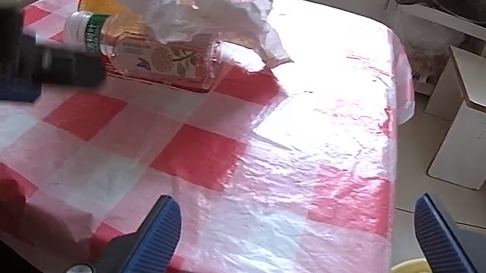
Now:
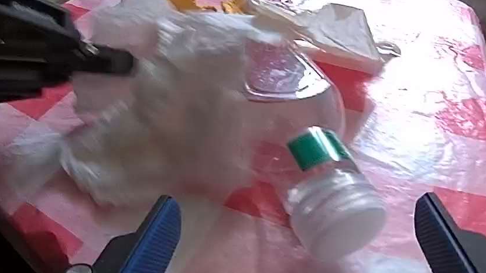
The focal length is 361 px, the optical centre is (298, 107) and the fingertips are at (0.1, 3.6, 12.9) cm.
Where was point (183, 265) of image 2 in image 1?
[113, 206]
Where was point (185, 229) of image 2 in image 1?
[117, 182]
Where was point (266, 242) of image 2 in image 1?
[178, 193]
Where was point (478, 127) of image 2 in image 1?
[371, 122]
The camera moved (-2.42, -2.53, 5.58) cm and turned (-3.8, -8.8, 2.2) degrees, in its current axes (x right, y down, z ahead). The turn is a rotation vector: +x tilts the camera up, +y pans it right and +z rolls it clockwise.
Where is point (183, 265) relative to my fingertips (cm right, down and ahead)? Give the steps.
In image 1: (113, 206)
Lens distortion: significant, but it mostly cancels in the depth
Without the rotation = (113, 206) rotated by (3.8, 8.8, -2.2) degrees = (184, 181)
Disparity in y = 181 - 265 = -84 px
Pixels from centre = 181 - 107 = 74 px
Depth = (focal length * move down - pixels from centre * move ahead) / disparity = (361 * (-2.53) - 74 * 5.58) / (-84) = (-913.33 - 412.92) / (-84) = -1326.25 / (-84) = 15.8 cm
Right of the camera ~ -5.6 cm
Down from the camera ~ 7.8 cm
From the fingertips = (right, down, depth) - fingertips = (-5.6, 7.8, 15.8) - (0.1, 3.6, 12.9) = (-5.7, 4.2, 2.9) cm
Would the fingertips close on that exact spot? no
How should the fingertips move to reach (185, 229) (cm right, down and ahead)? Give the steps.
In image 1: (117, 182)
Lens distortion: significant, but it mostly cancels in the depth
Without the rotation = (117, 182) rotated by (3.8, 8.8, -2.2) degrees = (186, 159)
Disparity in y = 159 - 229 = -70 px
Pixels from centre = 159 - 107 = 52 px
Depth = (focal length * move down - pixels from centre * move ahead) / disparity = (361 * (-2.53) - 52 * 5.58) / (-70) = (-913.33 - 290.16) / (-70) = -1203.49 / (-70) = 17.2 cm
Right of the camera ~ -5.7 cm
Down from the camera ~ 6.3 cm
From the fingertips = (right, down, depth) - fingertips = (-5.7, 6.3, 17.2) - (0.1, 3.6, 12.9) = (-5.8, 2.7, 4.3) cm
Would the fingertips close on that exact spot? no
